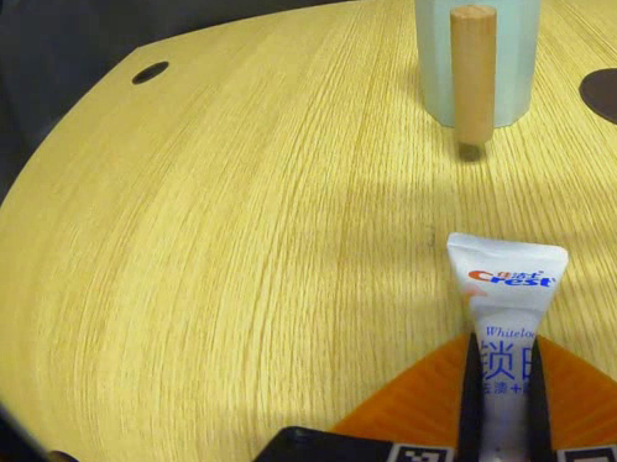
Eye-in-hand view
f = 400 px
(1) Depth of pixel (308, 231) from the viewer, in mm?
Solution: 219 millimeters
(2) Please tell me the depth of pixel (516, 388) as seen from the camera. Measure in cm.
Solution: 11.1 centimeters
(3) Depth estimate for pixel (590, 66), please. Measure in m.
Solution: 0.233 meters
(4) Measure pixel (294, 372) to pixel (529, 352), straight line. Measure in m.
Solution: 0.102 meters
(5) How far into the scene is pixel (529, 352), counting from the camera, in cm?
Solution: 11.8 centimeters
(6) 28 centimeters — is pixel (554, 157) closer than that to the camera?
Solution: yes
